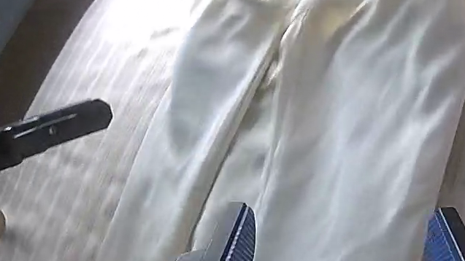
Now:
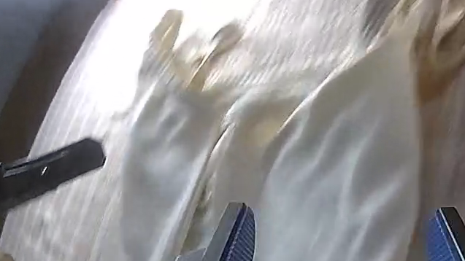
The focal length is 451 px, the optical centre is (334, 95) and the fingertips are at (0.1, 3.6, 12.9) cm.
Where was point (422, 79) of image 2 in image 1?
out of view
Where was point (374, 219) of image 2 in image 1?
[436, 78]
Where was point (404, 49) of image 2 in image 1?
out of view
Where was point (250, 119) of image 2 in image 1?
[319, 10]
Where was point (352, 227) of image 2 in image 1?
[417, 84]
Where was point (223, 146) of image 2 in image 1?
[291, 33]
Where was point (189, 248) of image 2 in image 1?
[245, 126]
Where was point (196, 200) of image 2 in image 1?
[257, 82]
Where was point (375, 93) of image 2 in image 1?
out of view
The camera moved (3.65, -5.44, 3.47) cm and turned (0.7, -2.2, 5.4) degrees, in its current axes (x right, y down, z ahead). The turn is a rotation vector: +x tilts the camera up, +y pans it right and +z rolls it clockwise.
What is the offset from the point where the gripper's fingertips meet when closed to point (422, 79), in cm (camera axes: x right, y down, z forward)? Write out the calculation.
In image 1: out of view, so can't triangulate
Depth ≈ 18.6 cm
Right of the camera = (x − centre x) × depth / focal length = (422 − 334) × 18.6 / 451 = 3.6 cm
Down from the camera = (y − centre y) × depth / focal length = (79 − 95) × 18.6 / 451 = -0.7 cm
Offset = (right, down, depth) − fingertips = (3.6, -0.7, 18.6) − (0.1, 3.6, 12.9) = (3.5, -4.3, 5.7) cm
Between the fingers? no
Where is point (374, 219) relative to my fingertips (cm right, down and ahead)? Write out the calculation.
In image 1: (436, 78)
Lens distortion: small
Corrected for the turn = (436, 78) rotated by (-0.7, 2.2, -5.4) degrees = (452, 73)
Disparity in y = 73 − 219 = -146 px
Pixels from centre = 73 − 95 = -22 px
Depth = (focal length × move down − pixels from centre × move ahead) / disparity = (451 × (-5.44) − (-22) × 3.47) / (-146) = (-2453.44 − (-76.34)) / (-146) = -2377.1 / (-146) = 16.3 cm
Right of the camera ≈ 1.5 cm
Down from the camera ≈ 4.6 cm
Offset = (right, down, depth) − fingertips = (1.5, 4.6, 16.3) − (0.1, 3.6, 12.9) = (1.4, 1.0, 3.4) cm
Between the fingers? no
